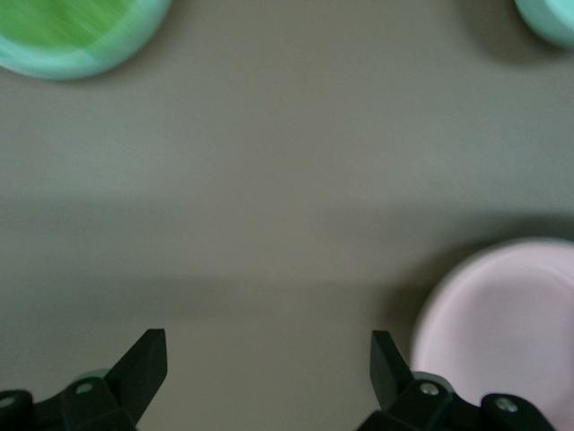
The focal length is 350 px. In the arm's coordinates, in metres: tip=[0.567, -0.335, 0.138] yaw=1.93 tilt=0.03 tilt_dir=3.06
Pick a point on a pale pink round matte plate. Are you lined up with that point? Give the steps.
Pale pink round matte plate: at (495, 331)
Spot straight below the gripper: (276, 282)
Offset right in the picture ≈ 0.183 m
Offset up in the picture ≈ -0.042 m
Picture right, in the arm's axes = (cos(yaw), sin(yaw)) = (cos(1.93), sin(1.93)) = (-0.352, 0.936)
Picture up, in the arm's axes = (-sin(yaw), cos(yaw)) = (-0.936, -0.352)
Move = offset right · picture right + offset up · picture up = 0.183 · (-0.352, 0.936) + (-0.042) · (-0.936, -0.352) = (-0.025, 0.186) m
Goal = tip + move = (0.567, -0.335) + (-0.025, 0.186) = (0.542, -0.149) m
Distance to move = √((-0.025)² + 0.186²) = 0.188 m
Lined up (within 0.02 m)? 0.188 ≥ 0.02, so no
